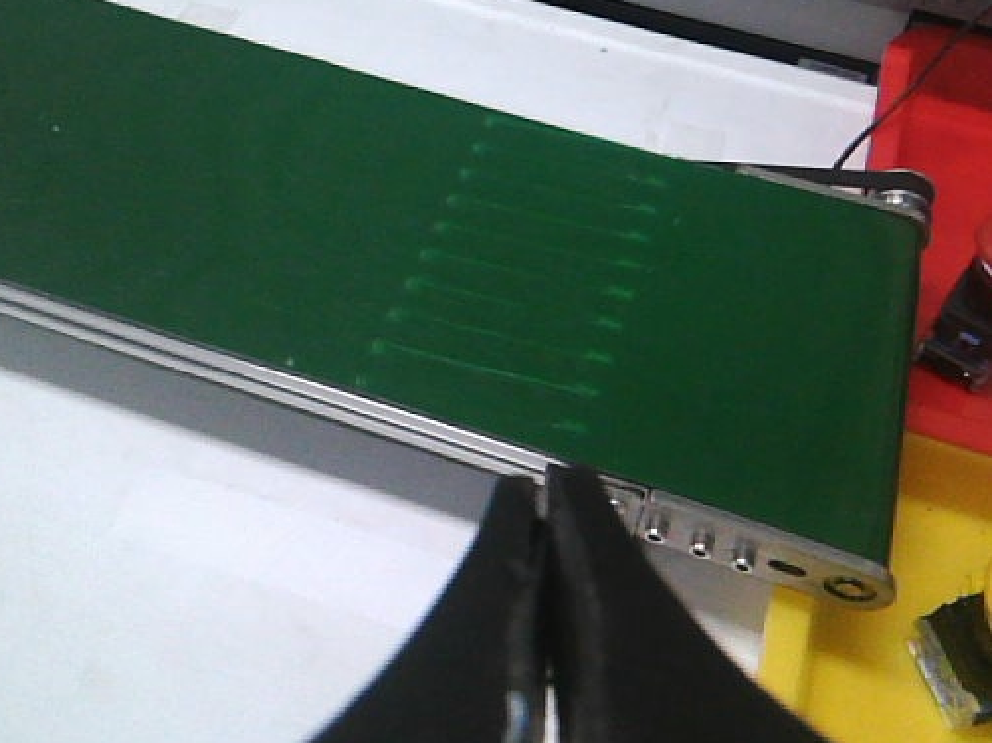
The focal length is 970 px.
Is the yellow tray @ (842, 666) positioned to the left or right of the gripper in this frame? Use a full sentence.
To line up with the yellow tray @ (842, 666), the gripper must shift right.

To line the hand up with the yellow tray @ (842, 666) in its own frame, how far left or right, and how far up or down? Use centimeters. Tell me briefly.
Shift 10.5 centimeters to the right and 18.3 centimeters down.

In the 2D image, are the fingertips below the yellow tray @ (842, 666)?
No.

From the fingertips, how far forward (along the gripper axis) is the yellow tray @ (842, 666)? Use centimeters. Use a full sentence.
To be level with the yellow tray @ (842, 666), the gripper must still advance 18.6 centimeters.

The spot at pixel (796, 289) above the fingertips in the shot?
Yes.

